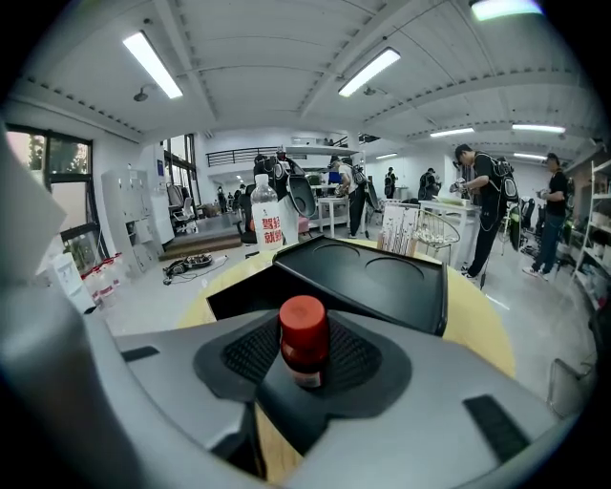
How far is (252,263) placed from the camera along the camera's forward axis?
0.39 m

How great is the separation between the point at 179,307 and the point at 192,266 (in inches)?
35.09

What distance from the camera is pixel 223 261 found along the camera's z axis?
6.864 ft

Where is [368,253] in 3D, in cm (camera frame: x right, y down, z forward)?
(11.3, 2.0, 23.7)

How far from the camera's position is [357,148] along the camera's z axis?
343.4 cm

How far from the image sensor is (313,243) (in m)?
0.30

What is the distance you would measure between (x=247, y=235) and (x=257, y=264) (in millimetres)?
1442

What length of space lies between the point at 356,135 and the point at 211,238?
4.45 m

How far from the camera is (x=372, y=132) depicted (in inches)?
133.33

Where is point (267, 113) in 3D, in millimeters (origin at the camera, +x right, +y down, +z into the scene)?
(-814, -2913, 2580)

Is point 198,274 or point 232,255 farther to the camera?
point 232,255

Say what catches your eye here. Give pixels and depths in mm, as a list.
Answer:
- box (382, 278): 173 mm
- red cap (304, 343): 83 mm

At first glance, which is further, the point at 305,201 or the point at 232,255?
the point at 232,255

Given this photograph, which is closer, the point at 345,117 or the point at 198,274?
the point at 198,274

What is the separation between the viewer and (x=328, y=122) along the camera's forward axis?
304.7cm

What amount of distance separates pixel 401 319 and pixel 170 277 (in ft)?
8.54

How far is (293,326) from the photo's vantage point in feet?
0.27

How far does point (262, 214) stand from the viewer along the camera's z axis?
1.016ft
